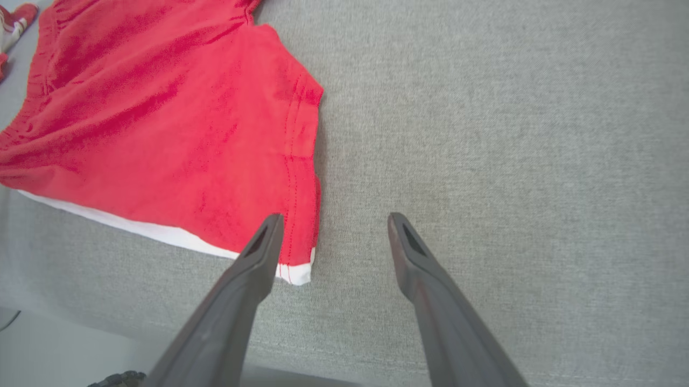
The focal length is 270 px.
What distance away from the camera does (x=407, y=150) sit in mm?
157

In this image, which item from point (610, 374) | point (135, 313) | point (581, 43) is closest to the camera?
point (610, 374)

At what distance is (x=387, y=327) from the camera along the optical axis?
0.145 m

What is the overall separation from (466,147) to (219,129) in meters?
0.161

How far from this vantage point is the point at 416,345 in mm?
141

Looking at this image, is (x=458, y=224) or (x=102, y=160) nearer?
(x=458, y=224)

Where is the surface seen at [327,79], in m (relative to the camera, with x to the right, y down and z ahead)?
(-0.010, -0.076, 0.178)

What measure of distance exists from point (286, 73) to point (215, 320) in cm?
14.4

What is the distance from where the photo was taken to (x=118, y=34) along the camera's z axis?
0.221m

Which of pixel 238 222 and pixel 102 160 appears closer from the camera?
pixel 238 222

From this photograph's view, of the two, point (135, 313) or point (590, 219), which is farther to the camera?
point (135, 313)

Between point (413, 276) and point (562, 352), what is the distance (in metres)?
0.115

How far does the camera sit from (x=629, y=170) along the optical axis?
132mm

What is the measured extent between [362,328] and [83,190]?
22.4cm

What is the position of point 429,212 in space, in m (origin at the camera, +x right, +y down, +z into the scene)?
(0.049, 0.012, 0.150)

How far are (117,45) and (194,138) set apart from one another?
0.445 feet

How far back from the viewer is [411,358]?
0.142 meters

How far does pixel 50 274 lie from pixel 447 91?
1.108ft

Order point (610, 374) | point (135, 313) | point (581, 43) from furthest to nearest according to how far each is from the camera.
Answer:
point (135, 313) > point (581, 43) > point (610, 374)

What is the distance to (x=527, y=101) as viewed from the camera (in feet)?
0.489

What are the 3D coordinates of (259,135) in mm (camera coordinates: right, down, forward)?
(-52, -36, 167)

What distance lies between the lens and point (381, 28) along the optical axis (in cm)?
18.1

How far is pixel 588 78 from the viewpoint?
0.146 metres
